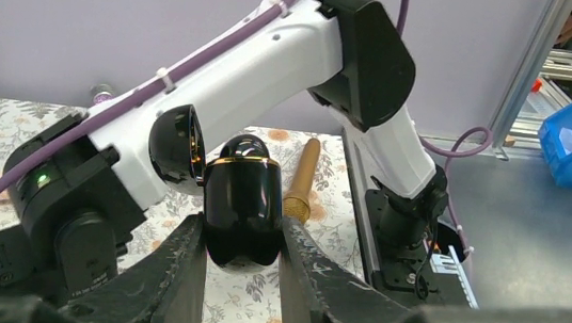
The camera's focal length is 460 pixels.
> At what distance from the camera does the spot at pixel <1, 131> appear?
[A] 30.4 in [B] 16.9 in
A
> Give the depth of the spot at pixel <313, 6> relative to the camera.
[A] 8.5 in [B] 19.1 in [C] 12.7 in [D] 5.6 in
C
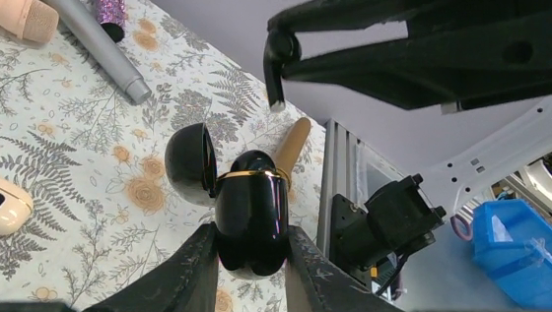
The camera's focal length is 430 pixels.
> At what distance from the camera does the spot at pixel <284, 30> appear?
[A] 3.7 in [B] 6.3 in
B
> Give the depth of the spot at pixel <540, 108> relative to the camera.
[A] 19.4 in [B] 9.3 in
A
